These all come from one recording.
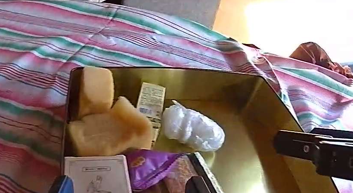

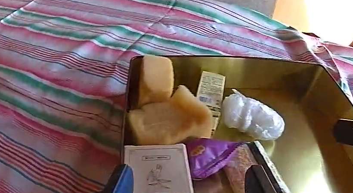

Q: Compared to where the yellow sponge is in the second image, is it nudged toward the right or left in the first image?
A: Left
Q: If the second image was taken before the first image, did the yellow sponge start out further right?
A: Yes
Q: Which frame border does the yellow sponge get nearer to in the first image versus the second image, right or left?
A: Left
